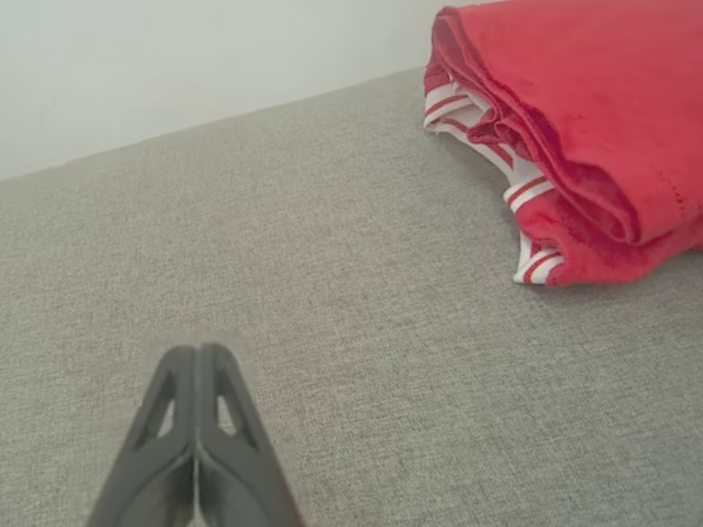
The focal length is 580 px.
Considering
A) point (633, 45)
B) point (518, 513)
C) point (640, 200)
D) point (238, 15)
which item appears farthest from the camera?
point (238, 15)

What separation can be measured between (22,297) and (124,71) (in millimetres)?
382

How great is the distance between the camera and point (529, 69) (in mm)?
272

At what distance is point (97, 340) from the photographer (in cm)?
22.6

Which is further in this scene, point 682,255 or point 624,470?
point 682,255

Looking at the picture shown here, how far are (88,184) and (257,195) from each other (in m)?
0.133

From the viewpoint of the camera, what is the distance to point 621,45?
0.273 m

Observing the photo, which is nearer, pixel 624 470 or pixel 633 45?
pixel 624 470

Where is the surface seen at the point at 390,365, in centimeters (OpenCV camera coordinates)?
(1.4, 3.6, 21.0)

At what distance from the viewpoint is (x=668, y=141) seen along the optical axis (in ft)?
0.745

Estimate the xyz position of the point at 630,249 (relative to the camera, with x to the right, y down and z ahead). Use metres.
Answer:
(0.095, -0.004, 0.227)

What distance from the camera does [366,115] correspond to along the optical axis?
1.310ft

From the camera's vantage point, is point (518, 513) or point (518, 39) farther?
point (518, 39)

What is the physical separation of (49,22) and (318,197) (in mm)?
398

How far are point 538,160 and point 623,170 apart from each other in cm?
3.9

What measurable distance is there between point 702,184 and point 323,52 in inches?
18.37

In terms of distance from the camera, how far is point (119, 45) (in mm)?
555

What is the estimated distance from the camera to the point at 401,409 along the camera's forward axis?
0.195m

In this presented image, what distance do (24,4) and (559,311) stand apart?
54.0cm

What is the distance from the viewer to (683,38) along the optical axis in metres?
0.267

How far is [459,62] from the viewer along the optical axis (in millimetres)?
300

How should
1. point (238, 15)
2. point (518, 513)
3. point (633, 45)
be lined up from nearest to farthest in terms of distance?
point (518, 513), point (633, 45), point (238, 15)

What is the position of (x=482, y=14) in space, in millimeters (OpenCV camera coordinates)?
(57, -112, 299)
